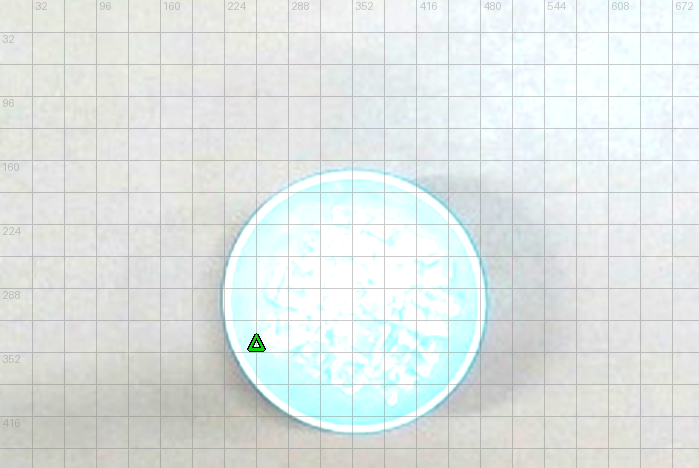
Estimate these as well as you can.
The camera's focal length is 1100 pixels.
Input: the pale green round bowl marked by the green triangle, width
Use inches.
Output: approximately 5.4 inches
